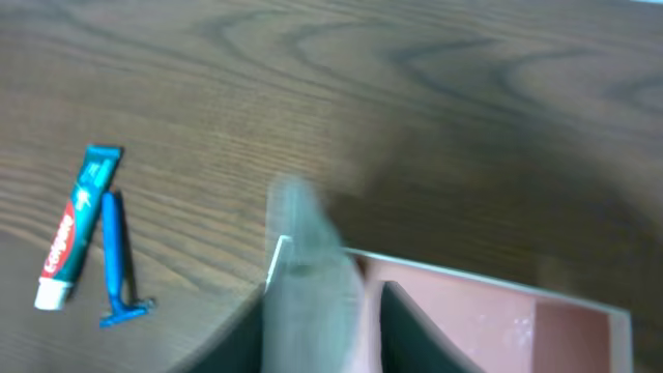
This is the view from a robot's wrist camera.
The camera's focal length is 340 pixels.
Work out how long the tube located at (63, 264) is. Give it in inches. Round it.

Approximately 6 inches.

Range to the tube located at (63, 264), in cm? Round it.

I'd estimate 28 centimeters.

